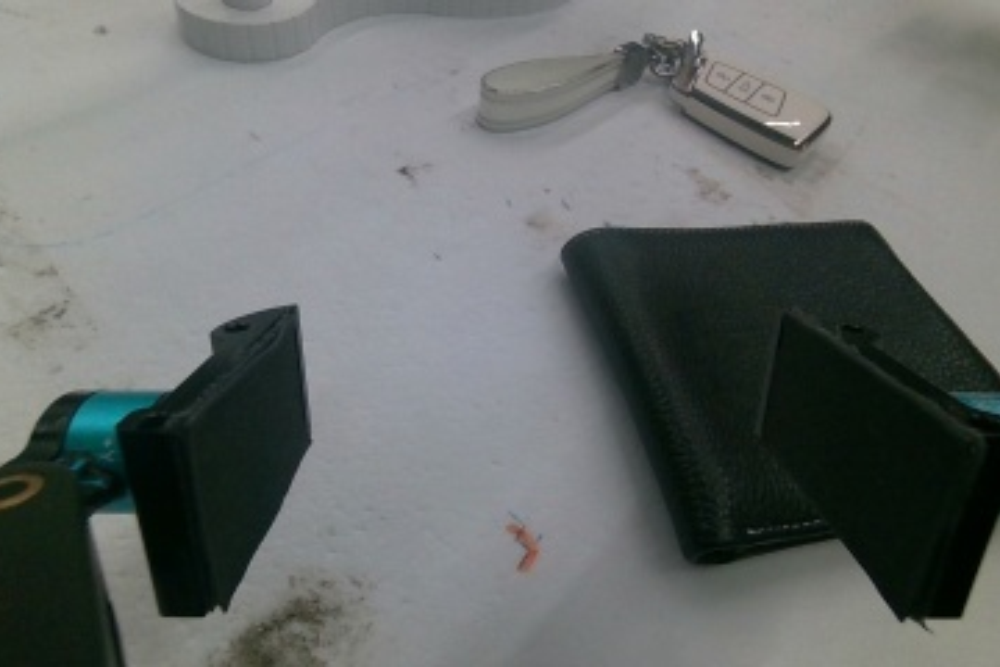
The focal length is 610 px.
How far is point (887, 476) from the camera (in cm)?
7.4
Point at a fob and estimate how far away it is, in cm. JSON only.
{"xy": [748, 106], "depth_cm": 24.9}
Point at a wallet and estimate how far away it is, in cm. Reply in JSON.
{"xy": [687, 293], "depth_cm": 17.9}
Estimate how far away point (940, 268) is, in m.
0.224
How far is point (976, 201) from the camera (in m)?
0.255
